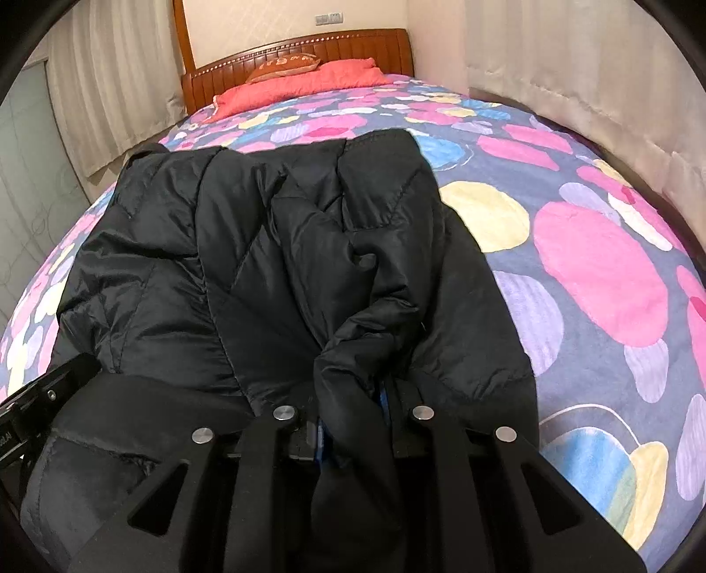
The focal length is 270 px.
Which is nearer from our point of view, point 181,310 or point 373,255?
point 373,255

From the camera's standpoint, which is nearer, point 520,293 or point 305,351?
point 305,351

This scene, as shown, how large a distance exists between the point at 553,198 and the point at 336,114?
52.0cm

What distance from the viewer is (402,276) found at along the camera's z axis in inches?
4.16

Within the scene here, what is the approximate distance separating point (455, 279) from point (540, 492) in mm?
96

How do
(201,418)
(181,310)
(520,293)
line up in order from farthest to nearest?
(520,293), (181,310), (201,418)

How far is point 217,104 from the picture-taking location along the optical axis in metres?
1.110

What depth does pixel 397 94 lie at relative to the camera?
0.728m

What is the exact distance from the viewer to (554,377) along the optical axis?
0.119 meters

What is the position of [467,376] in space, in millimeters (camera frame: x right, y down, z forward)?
(46, 33, 103)

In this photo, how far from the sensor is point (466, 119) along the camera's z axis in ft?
1.490

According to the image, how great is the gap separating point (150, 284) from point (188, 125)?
1.550 m

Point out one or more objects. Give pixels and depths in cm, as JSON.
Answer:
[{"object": "jacket", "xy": [265, 247], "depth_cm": 13.2}, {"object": "red pillow", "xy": [309, 79], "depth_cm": 95.1}]

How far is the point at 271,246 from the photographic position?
133 millimetres

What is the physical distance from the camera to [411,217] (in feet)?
0.368

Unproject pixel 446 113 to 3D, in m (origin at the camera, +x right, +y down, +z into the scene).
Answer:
(0.205, -0.420, 0.495)

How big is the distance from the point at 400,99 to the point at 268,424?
86.9 cm

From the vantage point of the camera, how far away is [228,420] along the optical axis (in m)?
0.113
